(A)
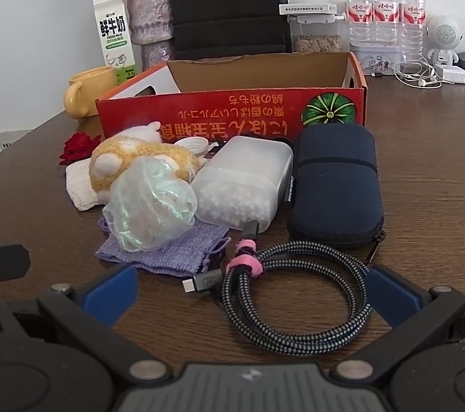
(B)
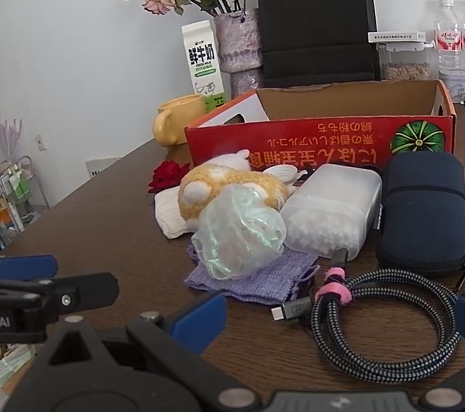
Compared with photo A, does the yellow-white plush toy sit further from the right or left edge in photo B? left
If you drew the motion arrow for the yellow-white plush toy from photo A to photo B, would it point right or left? right
